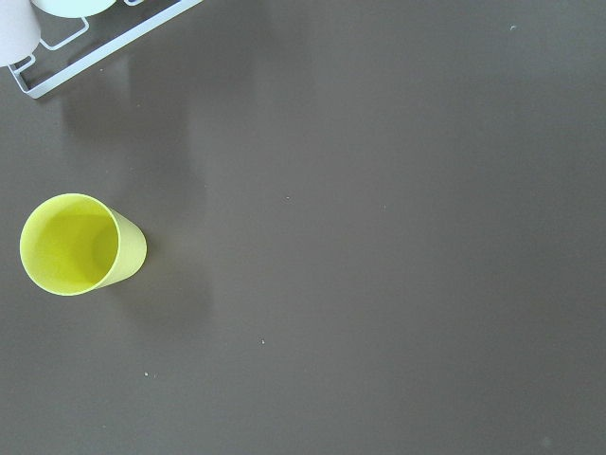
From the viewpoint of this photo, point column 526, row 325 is 39.2 cm away.
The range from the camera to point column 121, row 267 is 34.1 cm.
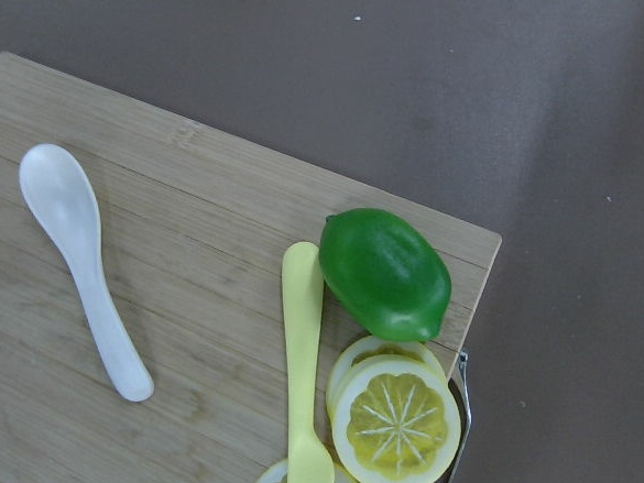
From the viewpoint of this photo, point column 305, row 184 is 28.6 cm away.
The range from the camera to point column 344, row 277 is 23.0 cm.
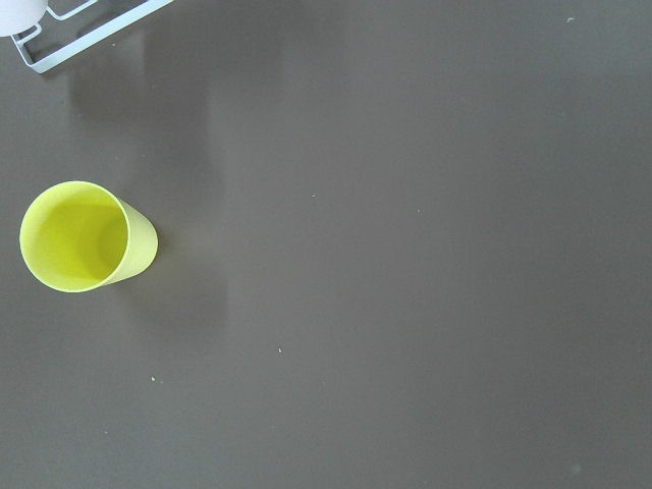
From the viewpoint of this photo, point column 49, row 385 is 39.1 cm away.
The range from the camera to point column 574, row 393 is 39.1 cm.
